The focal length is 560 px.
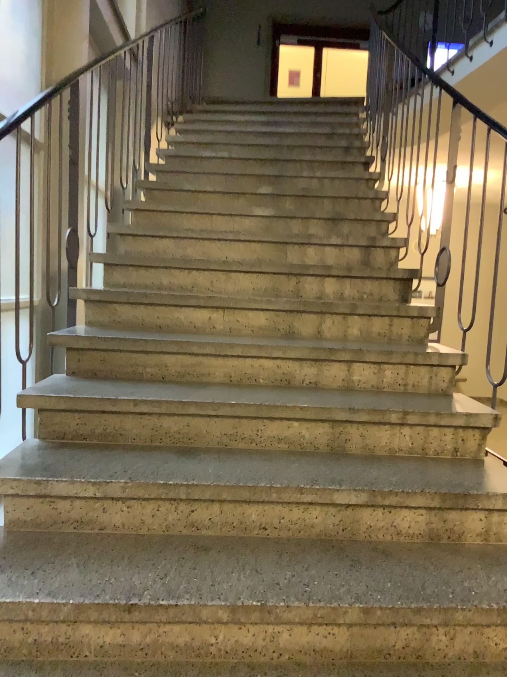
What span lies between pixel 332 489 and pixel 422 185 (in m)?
1.82

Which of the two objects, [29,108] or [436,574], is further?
[29,108]

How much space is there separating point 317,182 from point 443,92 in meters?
1.24

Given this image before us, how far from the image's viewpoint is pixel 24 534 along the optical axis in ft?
5.08

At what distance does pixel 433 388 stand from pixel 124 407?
3.80ft

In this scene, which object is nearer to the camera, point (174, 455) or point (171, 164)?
point (174, 455)

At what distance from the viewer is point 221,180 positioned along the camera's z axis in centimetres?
376

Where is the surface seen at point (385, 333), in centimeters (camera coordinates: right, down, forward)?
(57, 1, 238)

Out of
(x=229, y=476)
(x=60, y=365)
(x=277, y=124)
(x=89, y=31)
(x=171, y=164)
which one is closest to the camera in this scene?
(x=229, y=476)

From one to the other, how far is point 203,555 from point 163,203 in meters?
2.37

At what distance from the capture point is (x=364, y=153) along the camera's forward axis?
13.9 feet

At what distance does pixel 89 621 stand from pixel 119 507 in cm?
35

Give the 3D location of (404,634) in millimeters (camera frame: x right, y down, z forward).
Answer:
(364, 728, 1347)

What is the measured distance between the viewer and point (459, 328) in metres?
2.30

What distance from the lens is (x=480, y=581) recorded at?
4.67ft

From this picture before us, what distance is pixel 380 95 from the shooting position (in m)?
3.95

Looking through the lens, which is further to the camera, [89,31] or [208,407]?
[89,31]

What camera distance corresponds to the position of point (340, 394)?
6.80 ft

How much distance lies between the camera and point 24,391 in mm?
1907

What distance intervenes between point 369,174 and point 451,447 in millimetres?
2531

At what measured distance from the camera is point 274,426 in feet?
6.26

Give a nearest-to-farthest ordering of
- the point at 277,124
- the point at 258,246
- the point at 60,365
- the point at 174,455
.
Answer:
the point at 174,455, the point at 60,365, the point at 258,246, the point at 277,124

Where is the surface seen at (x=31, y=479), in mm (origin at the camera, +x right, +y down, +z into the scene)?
(-606, 405, 1541)
